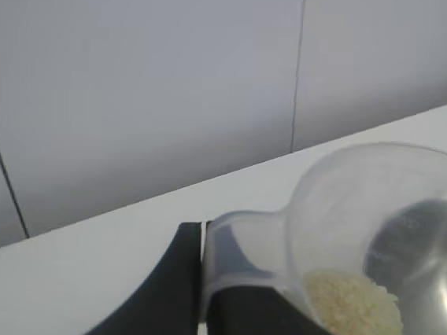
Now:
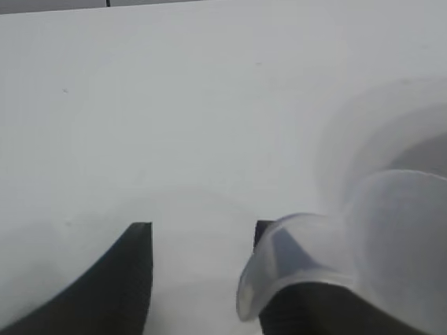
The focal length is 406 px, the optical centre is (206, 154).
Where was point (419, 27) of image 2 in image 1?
[282, 202]
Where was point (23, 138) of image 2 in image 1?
out of view
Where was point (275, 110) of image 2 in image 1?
hidden
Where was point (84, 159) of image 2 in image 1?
out of view
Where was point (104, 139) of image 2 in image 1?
out of view
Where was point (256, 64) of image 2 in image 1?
hidden
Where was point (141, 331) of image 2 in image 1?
on the gripper
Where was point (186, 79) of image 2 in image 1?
[107, 295]
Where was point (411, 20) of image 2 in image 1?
[276, 197]
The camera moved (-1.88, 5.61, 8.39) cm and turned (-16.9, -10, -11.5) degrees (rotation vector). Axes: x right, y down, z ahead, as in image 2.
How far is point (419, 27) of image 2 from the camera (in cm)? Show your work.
In image 1: (282, 202)
Lens distortion: small
With the camera's turn undone = (282, 202) rotated by (16.9, 10, 11.5) degrees = (359, 104)
Parallax in y = 104 − 27 = 77 px
Pixels from centre = 104 − 154 = -50 px
Depth = (focal length × move down − pixels from centre × move ahead) / parallax = (406 × 5.61 − (-50) × 8.39) / 77 = (2277.66 − (-419.5)) / 77 = 2697.16 / 77 = 35.0 cm
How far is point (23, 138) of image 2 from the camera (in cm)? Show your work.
In image 1: out of view, so can't triangulate
Depth ≈ 25.6 cm
